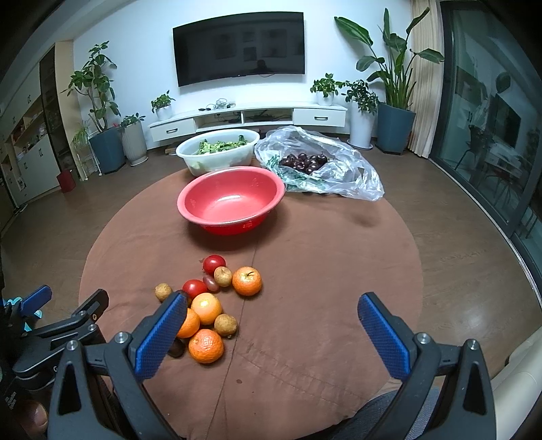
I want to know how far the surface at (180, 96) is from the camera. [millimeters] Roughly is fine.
about 1760 mm
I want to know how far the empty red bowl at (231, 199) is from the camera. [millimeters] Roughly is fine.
about 431 mm
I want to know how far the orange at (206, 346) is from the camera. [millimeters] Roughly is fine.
about 187 mm
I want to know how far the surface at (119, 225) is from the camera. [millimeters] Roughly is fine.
about 393 mm
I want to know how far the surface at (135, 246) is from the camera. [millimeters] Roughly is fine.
about 341 mm
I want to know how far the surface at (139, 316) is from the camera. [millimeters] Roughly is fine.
about 236 mm
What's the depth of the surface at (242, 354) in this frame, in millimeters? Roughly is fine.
about 206 mm
